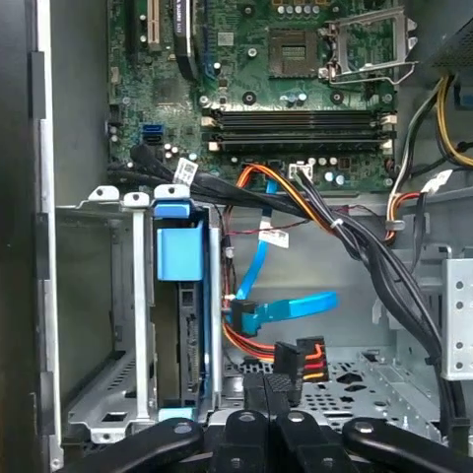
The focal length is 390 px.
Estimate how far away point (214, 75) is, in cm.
33.1
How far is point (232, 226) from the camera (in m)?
0.342
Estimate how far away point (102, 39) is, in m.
0.324
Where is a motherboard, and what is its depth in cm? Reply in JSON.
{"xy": [225, 84], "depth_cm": 33.2}
